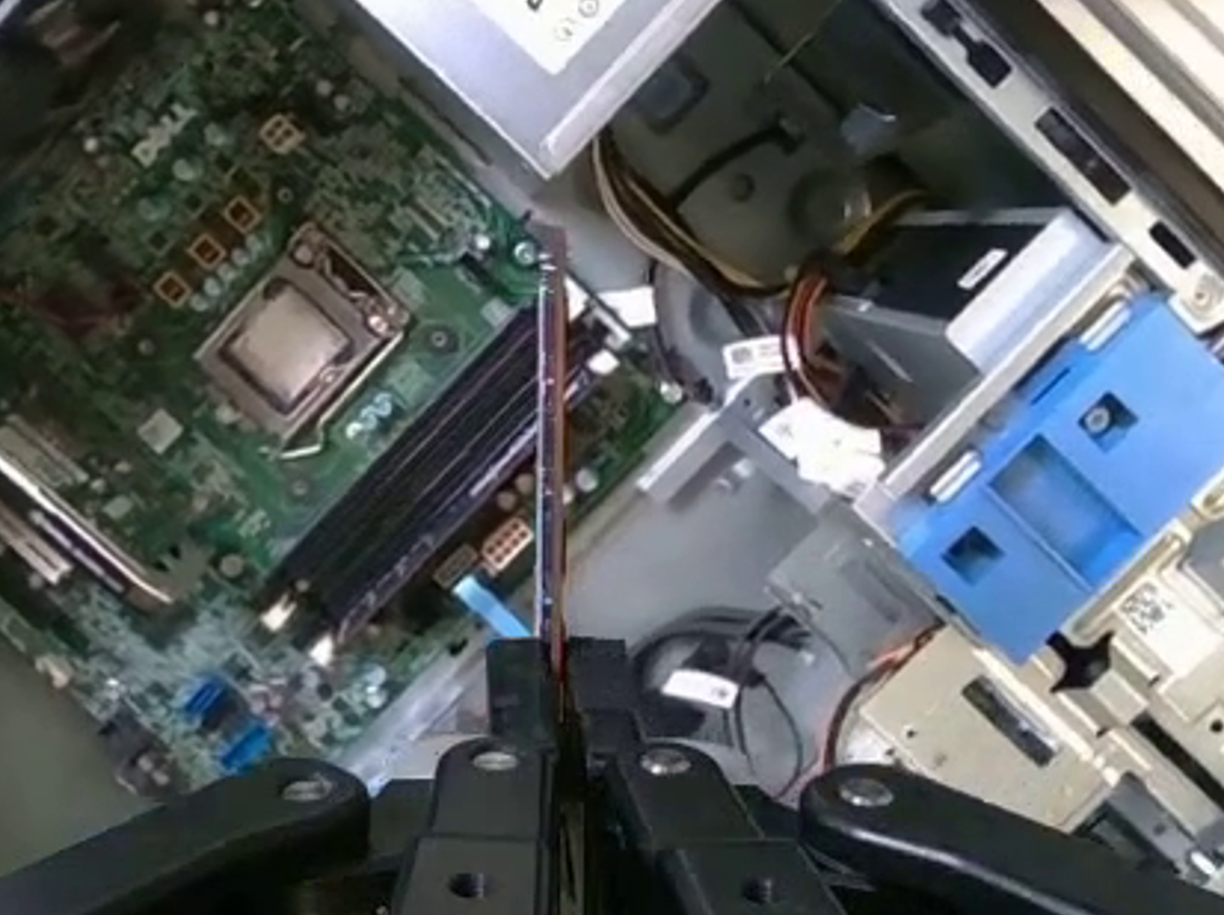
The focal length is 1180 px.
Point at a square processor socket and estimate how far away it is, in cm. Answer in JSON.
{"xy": [321, 321], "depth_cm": 41.7}
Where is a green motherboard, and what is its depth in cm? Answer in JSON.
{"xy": [220, 291], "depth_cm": 41.4}
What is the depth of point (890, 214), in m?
0.383
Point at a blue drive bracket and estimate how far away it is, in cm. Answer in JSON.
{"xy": [1118, 427], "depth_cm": 27.0}
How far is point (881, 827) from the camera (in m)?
0.104
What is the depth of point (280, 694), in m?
0.436
